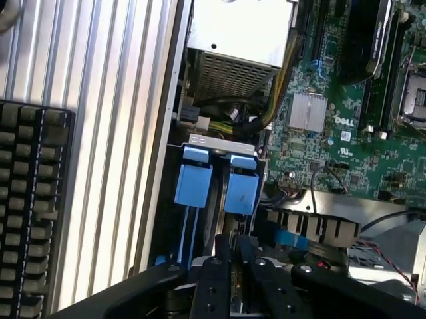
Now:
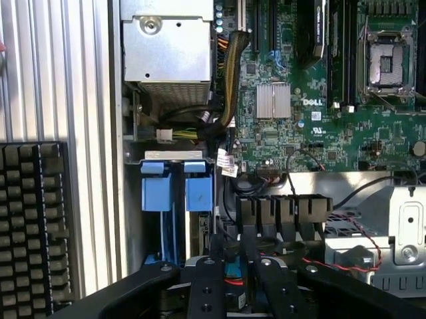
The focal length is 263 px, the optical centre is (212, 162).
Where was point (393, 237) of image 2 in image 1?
[417, 275]
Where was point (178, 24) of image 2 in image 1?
out of view
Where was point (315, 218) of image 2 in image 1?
[340, 243]
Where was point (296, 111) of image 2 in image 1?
[327, 127]
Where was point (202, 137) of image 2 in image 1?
[238, 133]
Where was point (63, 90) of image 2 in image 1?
[82, 55]
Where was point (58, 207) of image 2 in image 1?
[52, 183]
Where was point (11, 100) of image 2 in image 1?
[20, 55]
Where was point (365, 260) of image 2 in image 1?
[405, 297]
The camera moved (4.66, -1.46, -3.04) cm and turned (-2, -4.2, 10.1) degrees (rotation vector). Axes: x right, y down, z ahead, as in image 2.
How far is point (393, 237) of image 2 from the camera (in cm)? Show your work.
In image 1: (417, 275)
Lens distortion: small
Without the rotation = (417, 275) rotated by (2, 4.2, -10.1) degrees = (464, 230)
Shift in x = 464 - 393 = 71 px
Pixels from centre = 464 - 212 = 252 px
Depth = (focal length * move right - pixels from centre * move ahead) / shift = (263 * 4.66 - 252 * (-3.04)) / 71 = (1225.58 - (-766.08)) / 71 = 1991.66 / 71 = 28.1 cm
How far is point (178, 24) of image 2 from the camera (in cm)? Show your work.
In image 1: out of view, so can't triangulate
Depth by eye: about 18.9 cm
